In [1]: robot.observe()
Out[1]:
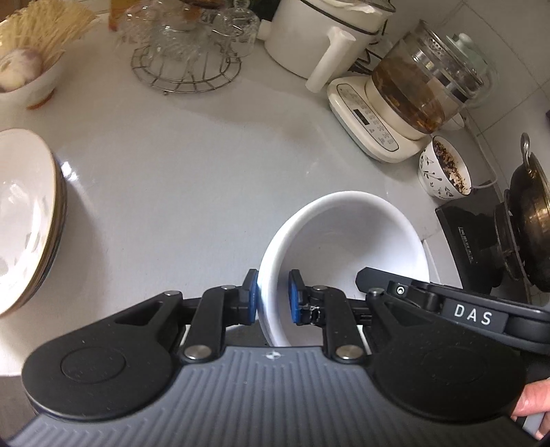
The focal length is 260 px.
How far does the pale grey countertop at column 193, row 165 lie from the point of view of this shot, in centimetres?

26.6 centimetres

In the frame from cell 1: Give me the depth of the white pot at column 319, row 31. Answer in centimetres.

30.4 centimetres

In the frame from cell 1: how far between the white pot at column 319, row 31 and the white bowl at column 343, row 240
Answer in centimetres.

31.6 centimetres

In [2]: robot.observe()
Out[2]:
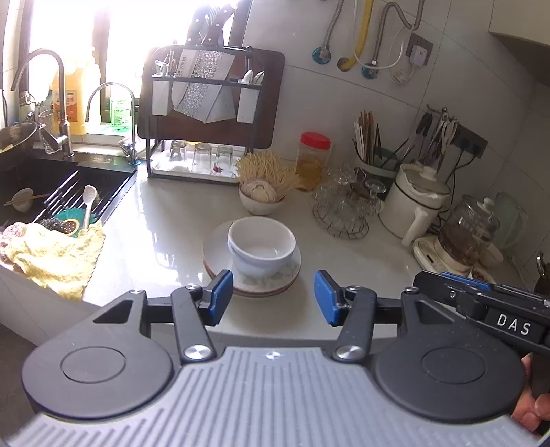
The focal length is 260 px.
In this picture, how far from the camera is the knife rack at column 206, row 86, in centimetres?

55.4 centimetres

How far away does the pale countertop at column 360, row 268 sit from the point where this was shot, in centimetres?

57.4 centimetres

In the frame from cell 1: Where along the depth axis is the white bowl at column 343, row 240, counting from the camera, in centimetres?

18.1 centimetres

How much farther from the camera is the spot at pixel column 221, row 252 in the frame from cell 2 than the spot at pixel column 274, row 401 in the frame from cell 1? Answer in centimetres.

44.9 centimetres

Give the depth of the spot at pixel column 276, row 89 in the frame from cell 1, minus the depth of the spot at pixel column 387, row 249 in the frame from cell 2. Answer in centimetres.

-29.4 centimetres

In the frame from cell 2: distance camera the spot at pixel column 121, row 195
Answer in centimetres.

59.2 centimetres

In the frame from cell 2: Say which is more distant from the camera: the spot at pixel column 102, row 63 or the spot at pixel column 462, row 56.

the spot at pixel column 102, row 63

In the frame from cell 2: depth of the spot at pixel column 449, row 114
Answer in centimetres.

73.3 centimetres

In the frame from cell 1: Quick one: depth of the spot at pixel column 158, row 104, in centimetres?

27.9 centimetres

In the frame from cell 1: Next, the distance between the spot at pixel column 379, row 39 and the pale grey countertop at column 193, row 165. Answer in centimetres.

71.9 centimetres

